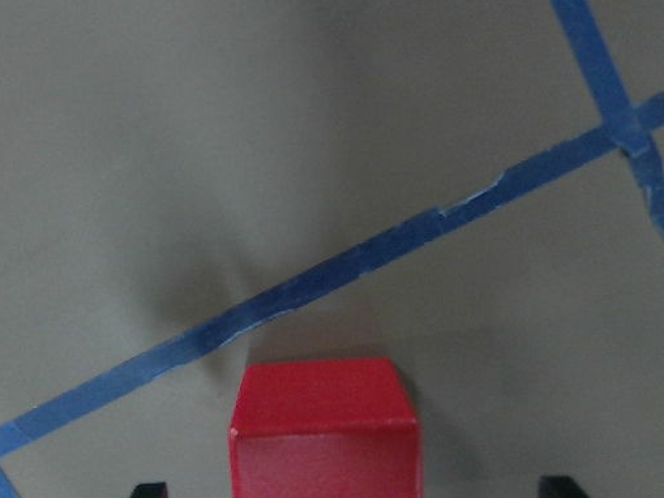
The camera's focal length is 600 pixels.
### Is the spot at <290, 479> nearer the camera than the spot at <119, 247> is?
yep

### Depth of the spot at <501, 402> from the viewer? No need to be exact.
The camera is separated from the spot at <501, 402> by 8 inches.

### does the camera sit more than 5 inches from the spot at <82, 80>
yep

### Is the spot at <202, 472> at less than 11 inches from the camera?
yep

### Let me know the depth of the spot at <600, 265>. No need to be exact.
The camera is separated from the spot at <600, 265> by 8 inches.

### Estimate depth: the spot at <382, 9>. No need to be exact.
Looking through the camera, the spot at <382, 9> is about 7 inches away.

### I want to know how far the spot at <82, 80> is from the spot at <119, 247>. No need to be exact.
Straight-line distance, the spot at <82, 80> to the spot at <119, 247>: 2 inches.

